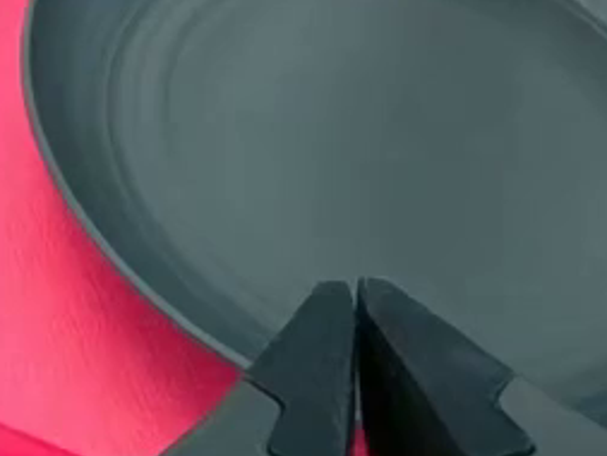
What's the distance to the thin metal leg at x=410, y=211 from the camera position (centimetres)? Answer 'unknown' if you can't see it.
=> unknown
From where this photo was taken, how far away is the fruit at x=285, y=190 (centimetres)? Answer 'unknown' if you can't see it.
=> unknown
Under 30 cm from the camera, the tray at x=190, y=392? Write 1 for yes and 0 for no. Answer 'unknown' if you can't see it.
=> 1
